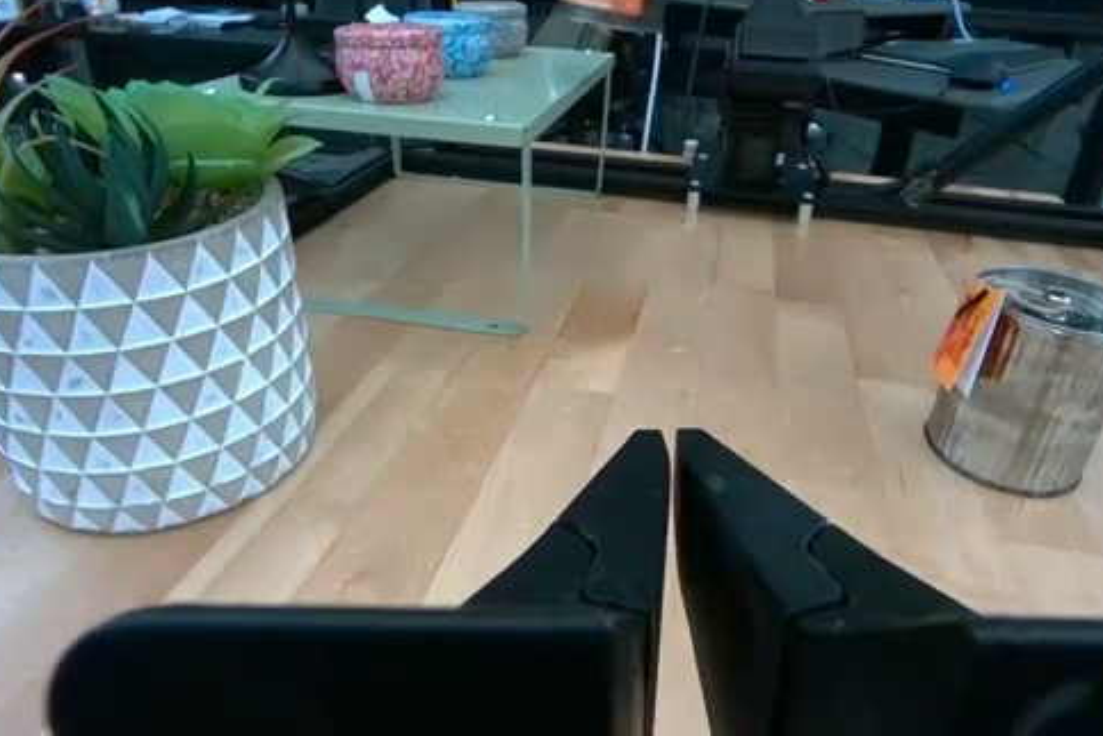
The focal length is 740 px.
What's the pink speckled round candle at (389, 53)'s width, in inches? Roughly 1.7 inches.
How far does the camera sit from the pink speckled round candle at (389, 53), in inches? Roughly 16.3 inches.
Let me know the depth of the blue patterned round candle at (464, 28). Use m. Roughly 0.512 meters.
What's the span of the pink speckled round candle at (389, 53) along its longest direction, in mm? Roughly 61 millimeters.
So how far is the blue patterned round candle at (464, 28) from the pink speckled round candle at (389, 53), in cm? Roughly 11.4 centimeters.
